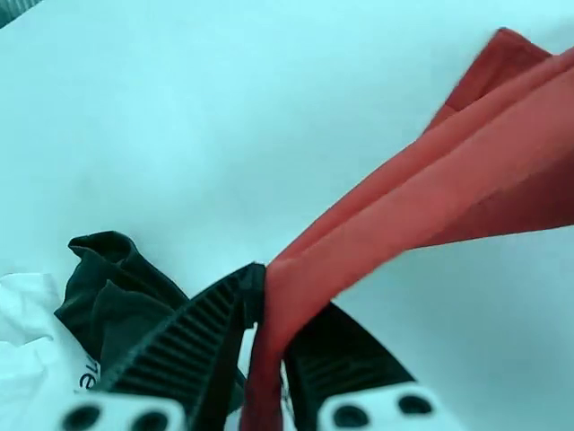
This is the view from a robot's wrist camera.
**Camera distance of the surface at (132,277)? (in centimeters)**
~30.5 cm

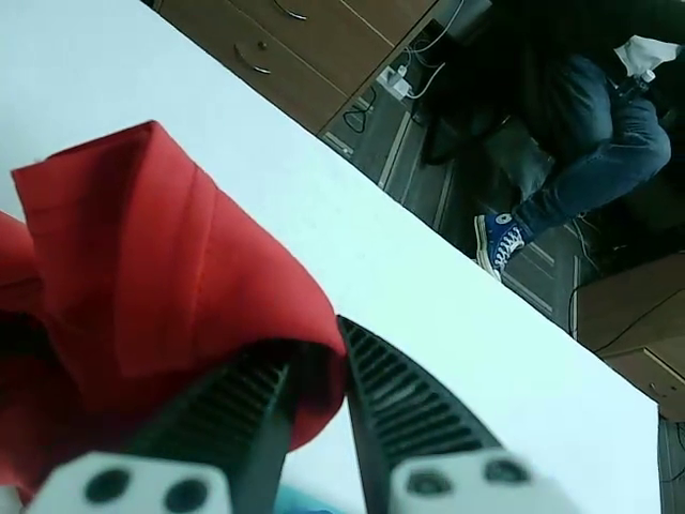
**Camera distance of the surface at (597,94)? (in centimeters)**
~135.4 cm

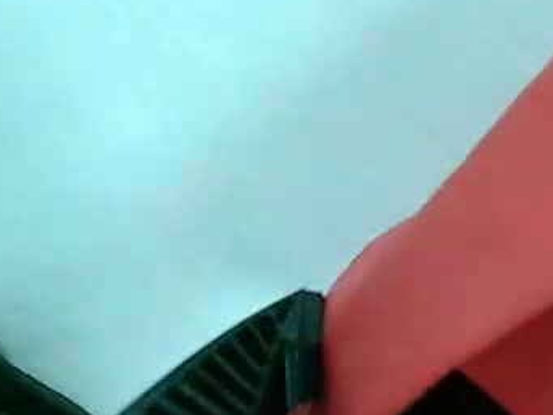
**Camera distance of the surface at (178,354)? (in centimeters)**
~24.7 cm

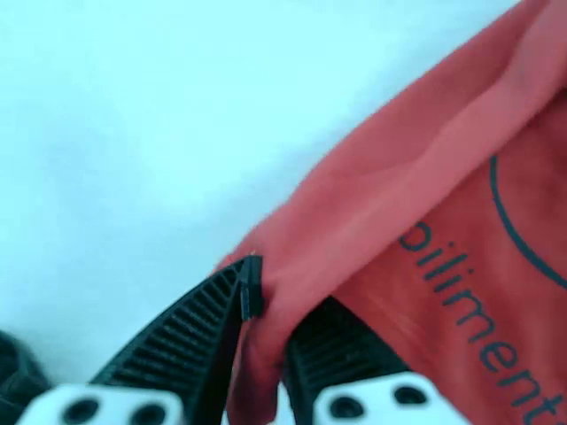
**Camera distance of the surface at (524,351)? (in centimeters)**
~15.0 cm

